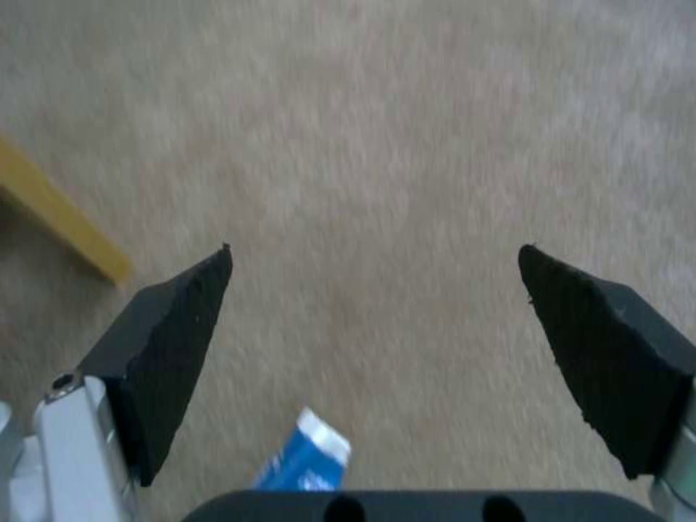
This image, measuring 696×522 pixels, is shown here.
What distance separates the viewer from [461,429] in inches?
15.46

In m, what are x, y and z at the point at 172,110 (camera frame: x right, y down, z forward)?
(-0.303, -0.188, 0.599)

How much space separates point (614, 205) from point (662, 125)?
0.143 metres

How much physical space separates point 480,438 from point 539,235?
21.9 centimetres

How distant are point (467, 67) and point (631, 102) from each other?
0.247 m

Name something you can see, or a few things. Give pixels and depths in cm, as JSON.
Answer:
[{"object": "carton", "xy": [305, 460], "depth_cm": 34.9}]

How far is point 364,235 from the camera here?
49.1 cm

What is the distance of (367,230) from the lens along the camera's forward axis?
1.616ft

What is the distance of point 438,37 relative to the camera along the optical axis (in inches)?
24.44

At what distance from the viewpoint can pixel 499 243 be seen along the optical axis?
469 millimetres

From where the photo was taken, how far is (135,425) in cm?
7.0

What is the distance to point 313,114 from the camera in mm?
577

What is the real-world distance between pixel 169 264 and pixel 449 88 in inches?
18.78

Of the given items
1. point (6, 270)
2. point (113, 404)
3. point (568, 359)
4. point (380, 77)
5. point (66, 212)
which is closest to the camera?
point (113, 404)

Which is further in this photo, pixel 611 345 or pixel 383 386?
pixel 383 386

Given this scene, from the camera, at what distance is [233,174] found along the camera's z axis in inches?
21.55

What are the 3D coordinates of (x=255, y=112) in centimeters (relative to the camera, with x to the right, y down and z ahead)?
(-15.7, -18.2, 59.0)

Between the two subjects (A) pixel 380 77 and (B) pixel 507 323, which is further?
(A) pixel 380 77
